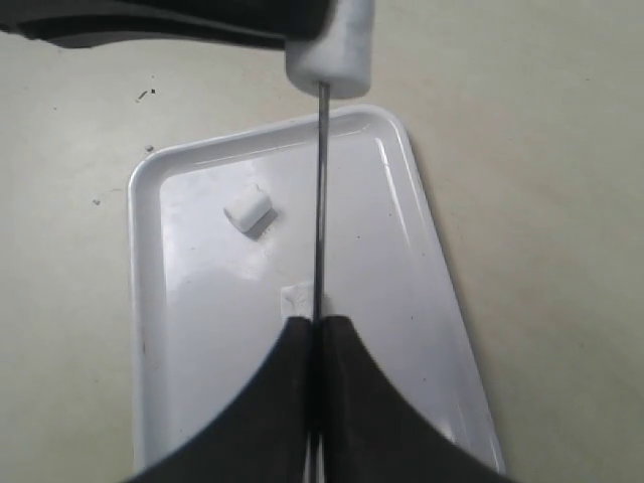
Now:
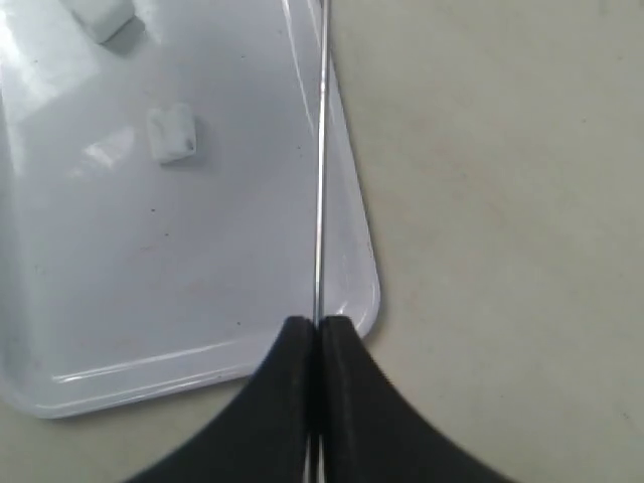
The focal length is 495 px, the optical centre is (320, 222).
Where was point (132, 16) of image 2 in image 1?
[269, 209]
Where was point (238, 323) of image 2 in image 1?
out of view
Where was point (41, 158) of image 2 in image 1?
[192, 330]
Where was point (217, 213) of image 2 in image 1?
hidden
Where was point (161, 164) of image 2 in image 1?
hidden
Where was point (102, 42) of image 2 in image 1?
[245, 232]
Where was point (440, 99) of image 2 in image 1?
[547, 267]
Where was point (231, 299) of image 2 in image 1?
hidden
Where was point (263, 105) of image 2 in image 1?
[378, 278]
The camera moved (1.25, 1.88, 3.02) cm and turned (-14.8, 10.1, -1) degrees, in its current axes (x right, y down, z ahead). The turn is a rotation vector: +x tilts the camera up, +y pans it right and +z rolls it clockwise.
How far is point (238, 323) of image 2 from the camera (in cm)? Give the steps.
Same point in image 1: out of view, so can't triangulate
Estimated depth ≈ 25.1 cm
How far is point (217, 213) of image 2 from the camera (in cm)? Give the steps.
Same point in image 1: hidden, so can't triangulate
Estimated depth ≈ 25.3 cm
